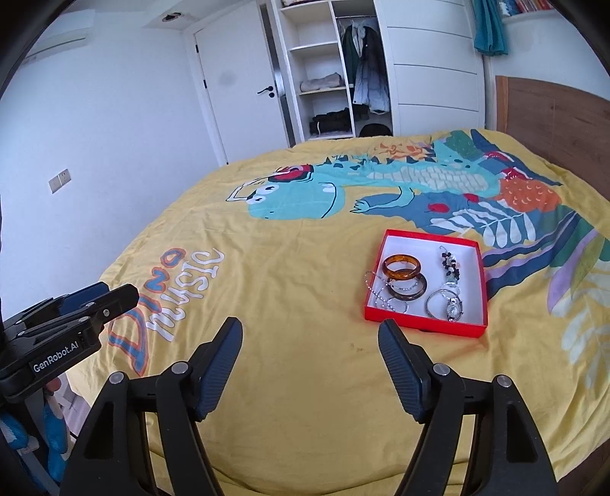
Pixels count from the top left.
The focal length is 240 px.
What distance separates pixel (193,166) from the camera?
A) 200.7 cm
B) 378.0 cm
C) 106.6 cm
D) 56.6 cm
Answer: A
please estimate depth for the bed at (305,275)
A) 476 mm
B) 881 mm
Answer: A
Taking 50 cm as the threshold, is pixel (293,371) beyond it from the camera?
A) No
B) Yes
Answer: A
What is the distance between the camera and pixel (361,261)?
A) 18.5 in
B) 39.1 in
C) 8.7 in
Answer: A
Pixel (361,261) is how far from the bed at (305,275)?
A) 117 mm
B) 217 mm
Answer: A
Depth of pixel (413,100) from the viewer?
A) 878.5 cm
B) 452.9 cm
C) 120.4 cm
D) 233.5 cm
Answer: C
